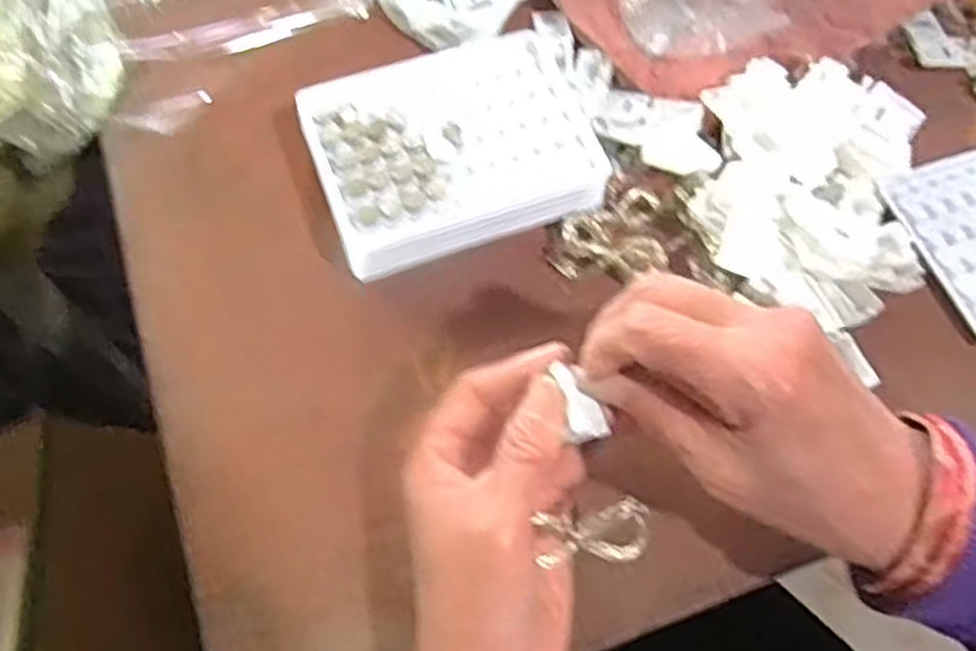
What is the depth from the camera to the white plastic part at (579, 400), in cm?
29.3
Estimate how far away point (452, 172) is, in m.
0.391
